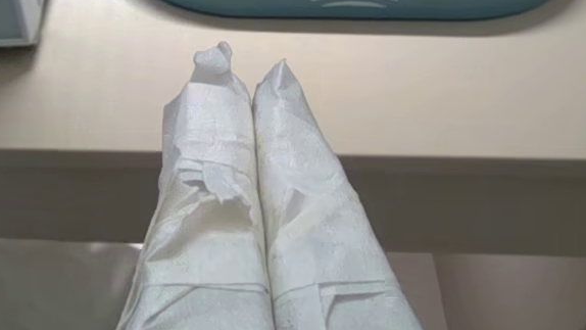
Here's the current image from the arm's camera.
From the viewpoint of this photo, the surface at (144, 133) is 38.2 centimeters away.
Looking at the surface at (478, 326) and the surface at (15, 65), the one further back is the surface at (478, 326).
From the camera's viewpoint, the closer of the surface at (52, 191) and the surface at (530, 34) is the surface at (52, 191).
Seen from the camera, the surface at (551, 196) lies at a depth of 42.4 centimeters.
